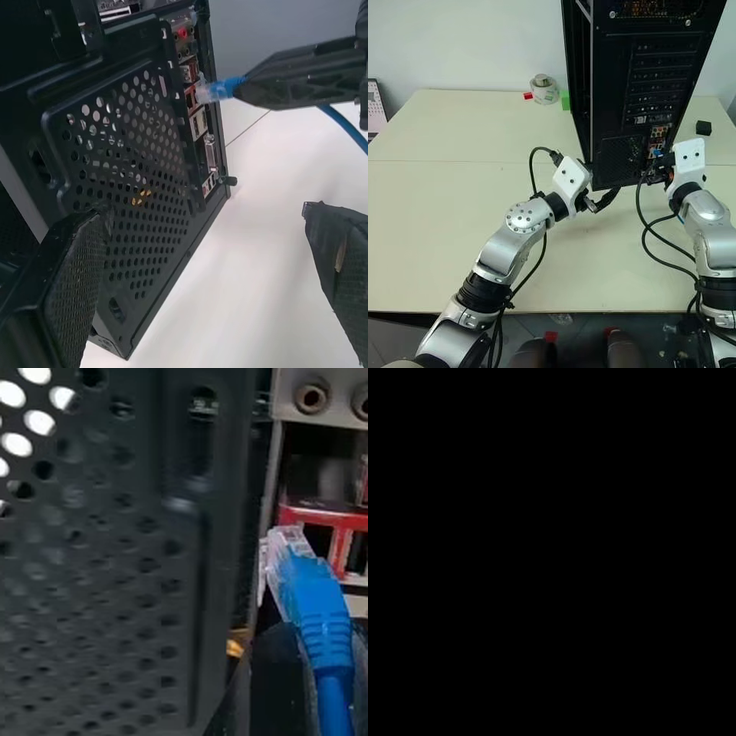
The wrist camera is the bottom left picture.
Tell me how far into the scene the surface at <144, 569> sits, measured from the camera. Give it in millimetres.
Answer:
Roughly 154 millimetres from the viewpoint.
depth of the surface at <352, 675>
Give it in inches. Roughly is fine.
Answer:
Roughly 3 inches from the viewpoint.
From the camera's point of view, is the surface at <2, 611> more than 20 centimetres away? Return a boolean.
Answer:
False
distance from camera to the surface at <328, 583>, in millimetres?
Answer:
About 102 millimetres from the camera.
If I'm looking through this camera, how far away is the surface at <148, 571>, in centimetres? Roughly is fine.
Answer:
I'd estimate 15 centimetres.
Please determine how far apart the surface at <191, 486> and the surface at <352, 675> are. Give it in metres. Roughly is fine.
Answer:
Best guess: 0.07 metres.
